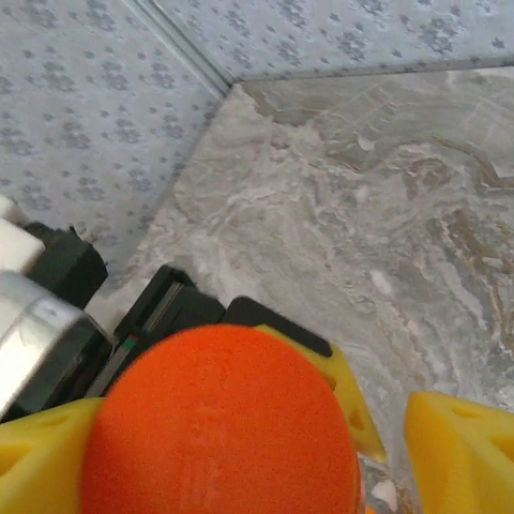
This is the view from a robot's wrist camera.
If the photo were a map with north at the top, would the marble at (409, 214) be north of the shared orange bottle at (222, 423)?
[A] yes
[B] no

A

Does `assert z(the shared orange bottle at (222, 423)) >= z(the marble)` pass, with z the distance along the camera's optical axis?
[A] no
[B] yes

A

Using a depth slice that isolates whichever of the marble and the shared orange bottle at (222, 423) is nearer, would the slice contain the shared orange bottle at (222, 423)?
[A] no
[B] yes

B

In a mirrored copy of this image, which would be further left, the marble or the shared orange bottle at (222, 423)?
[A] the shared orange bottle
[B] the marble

B

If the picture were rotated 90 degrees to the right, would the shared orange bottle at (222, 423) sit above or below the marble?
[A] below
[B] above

B

